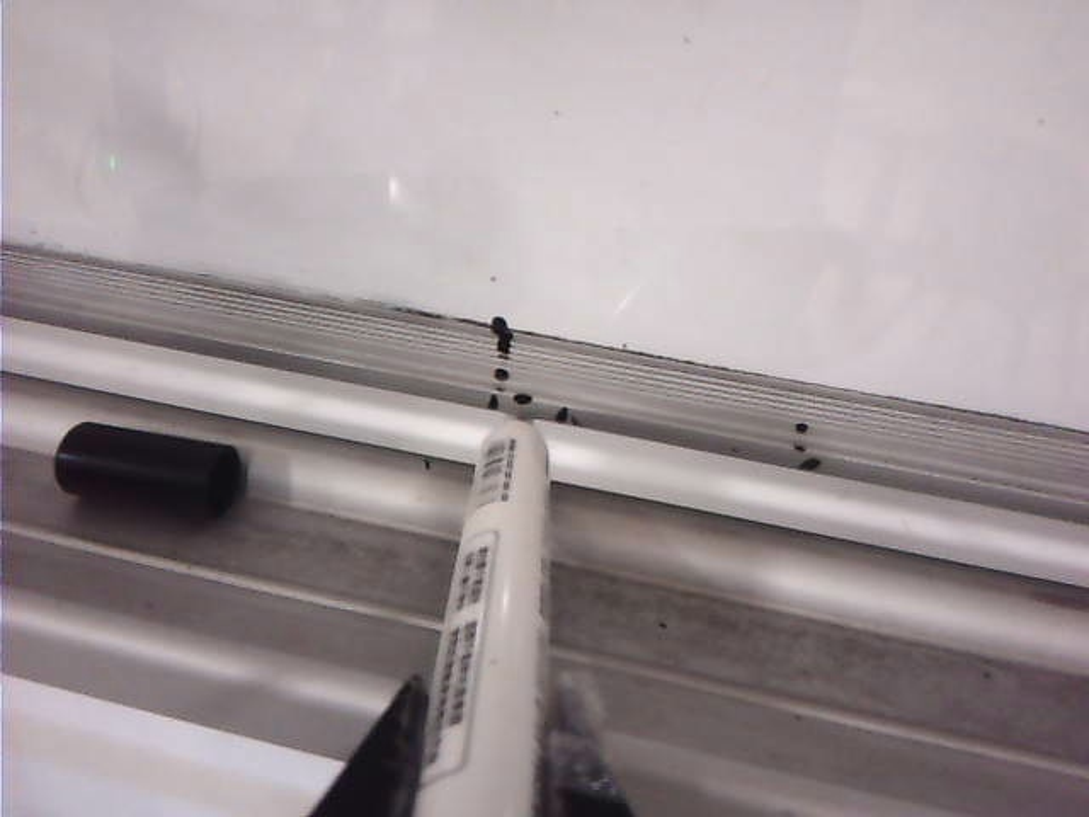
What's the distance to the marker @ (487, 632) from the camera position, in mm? The marker @ (487, 632) sits about 104 mm away.
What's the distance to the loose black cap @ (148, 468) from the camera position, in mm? The loose black cap @ (148, 468) sits about 155 mm away.
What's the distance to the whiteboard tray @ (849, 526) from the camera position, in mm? The whiteboard tray @ (849, 526) sits about 161 mm away.
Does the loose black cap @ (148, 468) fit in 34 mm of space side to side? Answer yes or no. Yes
